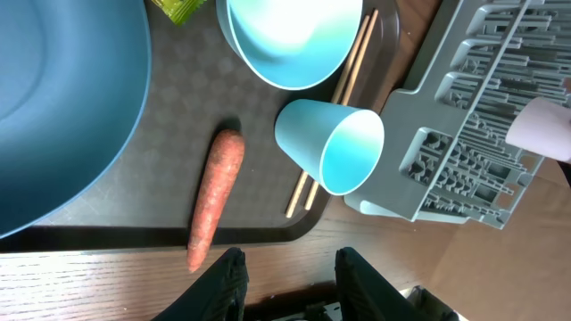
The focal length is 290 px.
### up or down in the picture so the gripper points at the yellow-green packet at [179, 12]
Up.

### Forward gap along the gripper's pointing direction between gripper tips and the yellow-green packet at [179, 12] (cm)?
About 12.4 centimetres.

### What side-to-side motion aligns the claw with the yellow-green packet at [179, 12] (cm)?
6.5 centimetres left.

